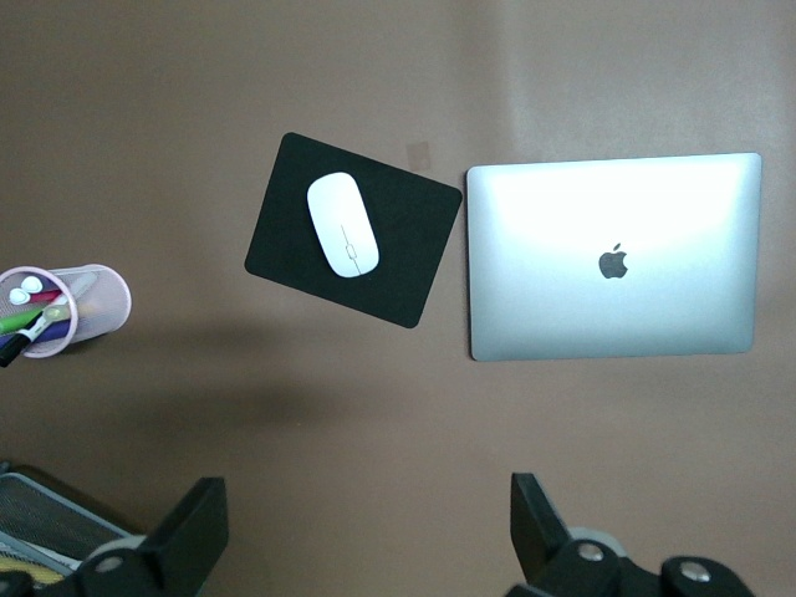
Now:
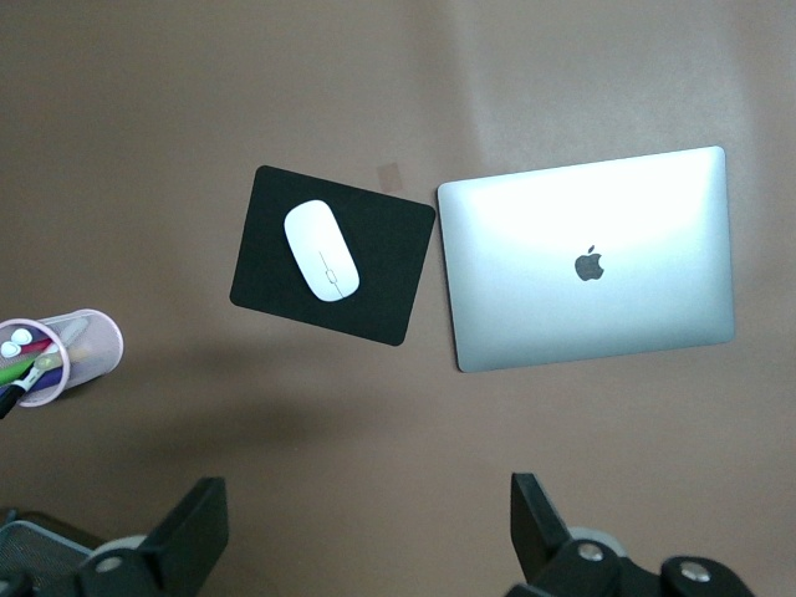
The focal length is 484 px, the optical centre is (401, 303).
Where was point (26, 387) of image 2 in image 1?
[32, 337]
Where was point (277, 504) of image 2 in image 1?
[275, 478]
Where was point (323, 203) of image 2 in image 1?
[349, 176]
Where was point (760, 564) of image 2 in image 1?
[754, 576]
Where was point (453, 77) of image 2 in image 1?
[493, 59]
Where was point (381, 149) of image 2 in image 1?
[412, 127]
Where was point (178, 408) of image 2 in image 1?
[182, 373]
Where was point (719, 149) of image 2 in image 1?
[756, 156]
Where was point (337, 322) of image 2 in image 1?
[352, 299]
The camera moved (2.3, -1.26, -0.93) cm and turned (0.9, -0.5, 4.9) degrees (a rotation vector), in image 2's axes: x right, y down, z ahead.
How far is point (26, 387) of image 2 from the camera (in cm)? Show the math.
In image 1: (32, 337)
Lens distortion: small
Without the rotation = (32, 337) rotated by (-0.9, 0.5, -4.9) degrees = (43, 375)
Shift in x = 43 − 26 = 17 px
Pixels from centre = 43 − 401 = -358 px
Depth = (focal length × move right − pixels from centre × move ahead) ÷ shift = (484 × 2.3 − (-358) × (-0.93)) ÷ 17 = (1113.2 − 332.94) ÷ 17 = 780.26 ÷ 17 = 45.9 cm
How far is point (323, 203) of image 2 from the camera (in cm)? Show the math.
In image 1: (349, 176)
Lens distortion: small
Without the rotation = (349, 176) rotated by (-0.9, 0.5, -4.9) degrees = (343, 189)
Shift in x = 343 − 323 = 20 px
Pixels from centre = 343 − 401 = -58 px
Depth = (focal length × move right − pixels from centre × move ahead) ÷ shift = (484 × 2.3 − (-58) × (-0.93)) ÷ 20 = (1113.2 − 53.94) ÷ 20 = 1059.26 ÷ 20 = 53.0 cm
